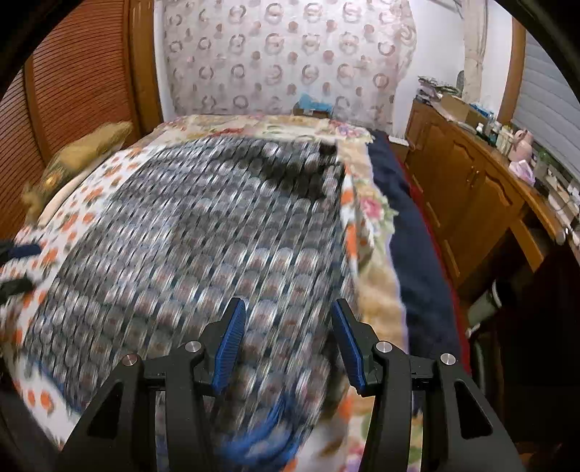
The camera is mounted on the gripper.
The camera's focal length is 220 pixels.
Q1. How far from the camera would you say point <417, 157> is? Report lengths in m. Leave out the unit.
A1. 1.50

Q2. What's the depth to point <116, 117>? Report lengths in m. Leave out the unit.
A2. 0.79

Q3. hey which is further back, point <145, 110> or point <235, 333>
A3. point <145, 110>

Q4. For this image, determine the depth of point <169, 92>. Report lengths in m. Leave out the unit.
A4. 1.50

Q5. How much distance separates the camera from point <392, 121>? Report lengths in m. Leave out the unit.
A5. 1.52

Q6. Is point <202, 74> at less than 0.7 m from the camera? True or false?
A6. false

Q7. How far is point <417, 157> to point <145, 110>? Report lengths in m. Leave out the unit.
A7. 2.28

